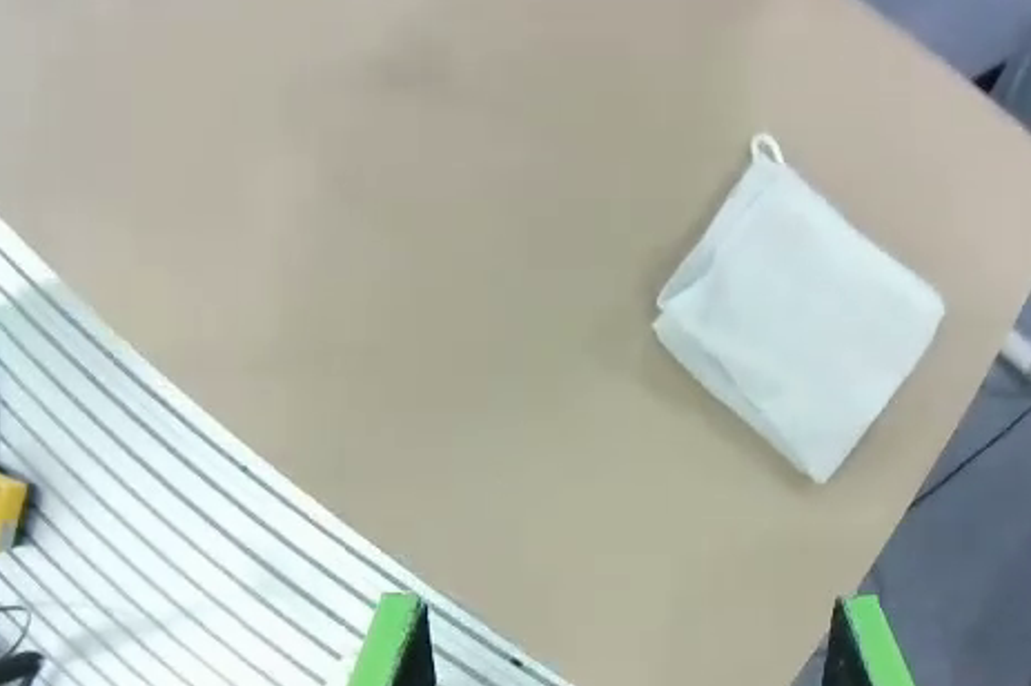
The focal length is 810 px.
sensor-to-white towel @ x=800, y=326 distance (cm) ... 59
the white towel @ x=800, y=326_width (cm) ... 18
